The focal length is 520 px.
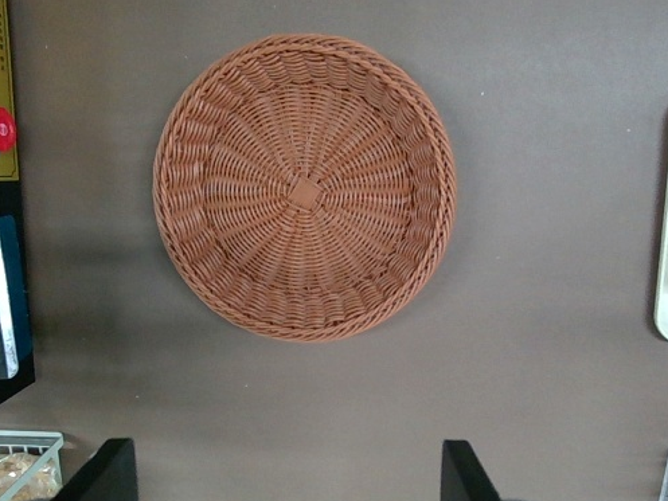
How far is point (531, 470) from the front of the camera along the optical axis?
0.609m

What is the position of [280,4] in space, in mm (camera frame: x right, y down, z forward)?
(-53, -241, 525)

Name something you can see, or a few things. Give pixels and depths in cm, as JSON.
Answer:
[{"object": "round reddish-brown wicker basket", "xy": [303, 204], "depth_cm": 54.6}]

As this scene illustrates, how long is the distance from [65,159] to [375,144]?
1.095 feet

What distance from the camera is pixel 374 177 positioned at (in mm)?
539

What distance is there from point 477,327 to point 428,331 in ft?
0.181

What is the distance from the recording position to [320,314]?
0.546 metres

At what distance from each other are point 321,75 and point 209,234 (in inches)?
7.84

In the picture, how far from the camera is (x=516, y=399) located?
0.592m

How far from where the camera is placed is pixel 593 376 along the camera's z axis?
582 mm

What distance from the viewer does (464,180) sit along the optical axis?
54.8 cm

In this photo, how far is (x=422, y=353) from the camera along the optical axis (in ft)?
1.927

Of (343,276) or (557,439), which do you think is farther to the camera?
(557,439)

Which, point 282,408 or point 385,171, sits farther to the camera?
point 282,408

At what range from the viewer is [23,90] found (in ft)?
1.813

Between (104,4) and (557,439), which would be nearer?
(104,4)

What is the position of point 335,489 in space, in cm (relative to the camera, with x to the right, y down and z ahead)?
(0.2, 29.7, 62.9)

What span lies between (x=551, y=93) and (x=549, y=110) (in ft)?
0.055
